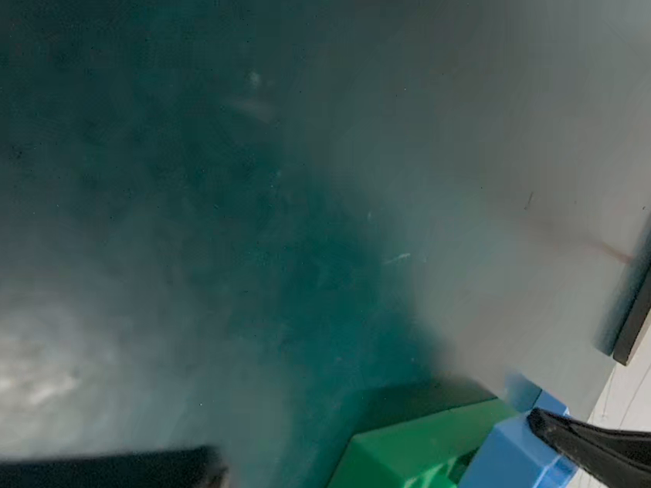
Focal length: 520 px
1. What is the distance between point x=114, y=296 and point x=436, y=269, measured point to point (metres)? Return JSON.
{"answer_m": 0.079}
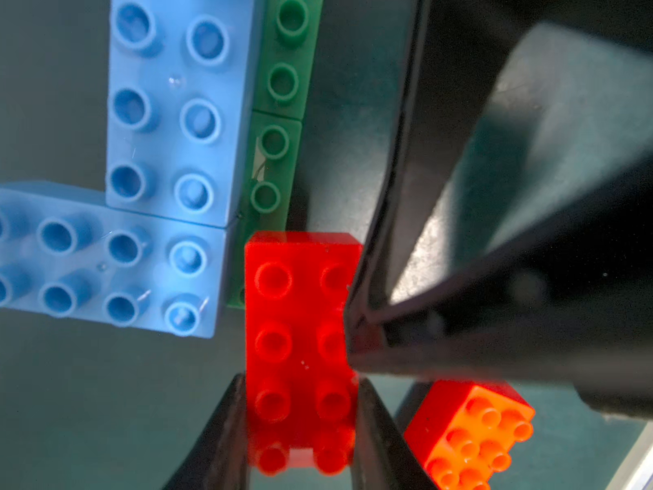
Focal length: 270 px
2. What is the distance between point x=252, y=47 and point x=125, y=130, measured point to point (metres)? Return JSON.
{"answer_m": 0.036}
